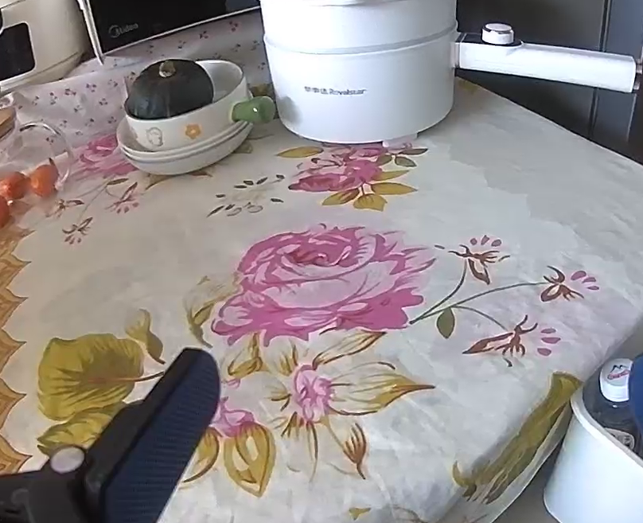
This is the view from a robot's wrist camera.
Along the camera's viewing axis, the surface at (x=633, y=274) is 326 mm out.
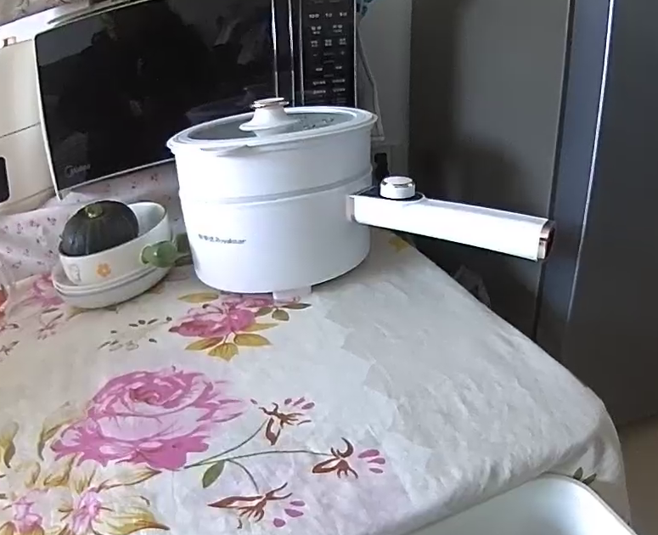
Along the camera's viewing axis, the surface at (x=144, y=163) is 718 mm out.
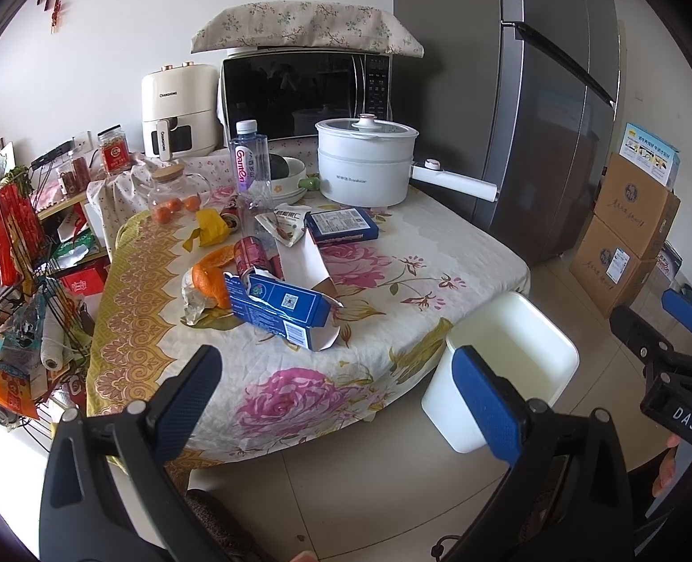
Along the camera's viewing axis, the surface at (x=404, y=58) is 727 mm out.
